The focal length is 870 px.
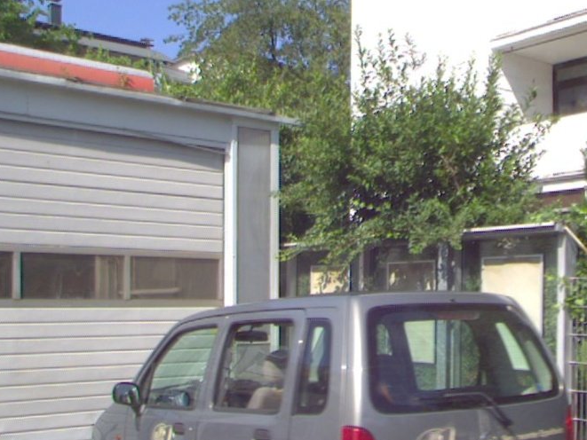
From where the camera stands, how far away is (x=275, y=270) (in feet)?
28.9

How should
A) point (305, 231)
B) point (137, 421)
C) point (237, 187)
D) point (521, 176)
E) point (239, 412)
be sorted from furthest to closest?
point (305, 231)
point (237, 187)
point (521, 176)
point (137, 421)
point (239, 412)

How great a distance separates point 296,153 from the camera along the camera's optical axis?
10.2 meters

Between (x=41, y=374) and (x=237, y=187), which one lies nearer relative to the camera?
(x=41, y=374)

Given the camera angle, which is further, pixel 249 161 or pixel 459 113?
pixel 249 161

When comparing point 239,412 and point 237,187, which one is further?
point 237,187

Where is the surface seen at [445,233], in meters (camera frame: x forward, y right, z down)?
(6.76, 1.19, 0.11)

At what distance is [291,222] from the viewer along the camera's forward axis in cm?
1057

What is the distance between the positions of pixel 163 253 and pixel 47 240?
1.08 meters

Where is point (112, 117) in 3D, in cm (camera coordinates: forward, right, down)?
(794, -158, -86)

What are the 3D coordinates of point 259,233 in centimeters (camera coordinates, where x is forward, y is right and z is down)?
(889, -33, 14)

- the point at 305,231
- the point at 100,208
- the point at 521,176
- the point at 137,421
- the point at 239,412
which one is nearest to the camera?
the point at 239,412

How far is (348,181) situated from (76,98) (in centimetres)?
248

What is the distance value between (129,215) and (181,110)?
3.53ft

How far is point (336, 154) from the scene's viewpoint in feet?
24.9

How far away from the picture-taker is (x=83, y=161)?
307 inches

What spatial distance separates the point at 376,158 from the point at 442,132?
582mm

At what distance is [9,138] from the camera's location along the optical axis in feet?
24.4

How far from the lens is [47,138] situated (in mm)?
7612

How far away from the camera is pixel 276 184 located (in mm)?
8897

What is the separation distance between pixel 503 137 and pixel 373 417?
4.26 meters

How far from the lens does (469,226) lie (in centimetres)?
700

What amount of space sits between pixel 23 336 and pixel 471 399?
4652mm
